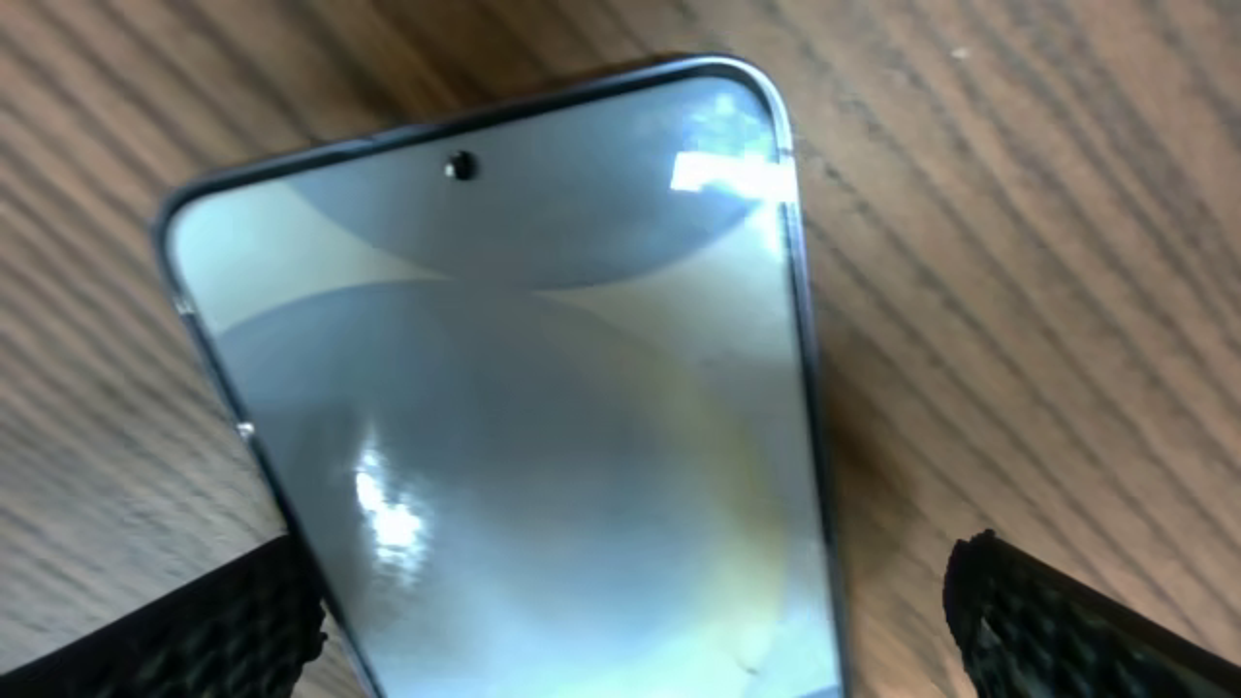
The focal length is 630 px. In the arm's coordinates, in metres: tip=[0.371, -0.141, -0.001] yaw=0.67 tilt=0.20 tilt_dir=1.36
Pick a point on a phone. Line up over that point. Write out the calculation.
Phone: pixel (493, 297)
Spot straight below the gripper: (610, 549)
Gap right in the picture ~ -0.016 m
Gap up in the picture ~ 0.042 m
Picture right, in the arm's axes = (cos(yaw), sin(yaw)) = (cos(0.67), sin(0.67)) = (0.784, 0.621)
Picture up, in the arm's axes = (-sin(yaw), cos(yaw)) = (-0.621, 0.784)
Move = gap right * picture right + gap up * picture up = -0.016 * (0.784, 0.621) + 0.042 * (-0.621, 0.784) = (-0.039, 0.023) m
Goal = tip + move = (0.371, -0.141) + (-0.039, 0.023) = (0.332, -0.118) m
Length of the move = sqrt((-0.039)**2 + 0.023**2) = 0.045 m
Lined up before the move (within 0.02 m)? 0.045 >= 0.02, so no
